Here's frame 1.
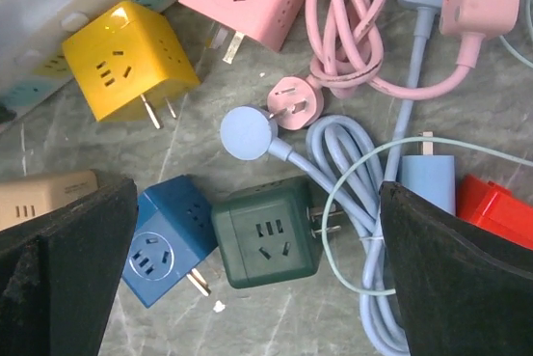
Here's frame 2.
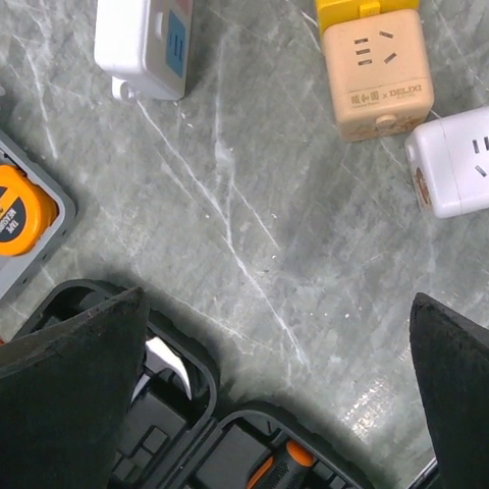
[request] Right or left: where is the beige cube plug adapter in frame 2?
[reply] Right.
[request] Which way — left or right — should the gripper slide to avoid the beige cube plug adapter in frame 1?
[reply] Right.
